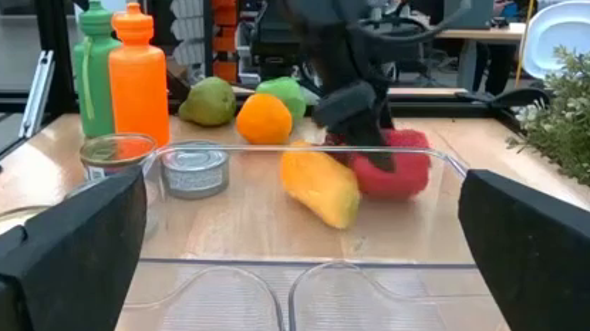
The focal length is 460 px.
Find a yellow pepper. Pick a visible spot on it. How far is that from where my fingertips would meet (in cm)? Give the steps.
Where the fingertips would meet: pixel (301, 187), depth ≈ 10.9 cm
Yellow pepper: pixel (319, 186), depth ≈ 45.0 cm
Ahead = object depth - fingertip depth = 45.0 - 10.9 = 34.1 cm
Right of the fingertips ≈ 5.0 cm
Down from the fingertips ≈ 5.8 cm
Straight-line distance = sqrt(ahead^2 + right^2 + down^2) = sqrt(34.1^2 + 5.0^2 + 5.8^2) = 34.9 cm
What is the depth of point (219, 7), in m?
2.724
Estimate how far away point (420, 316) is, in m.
0.332
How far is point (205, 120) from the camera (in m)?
0.701
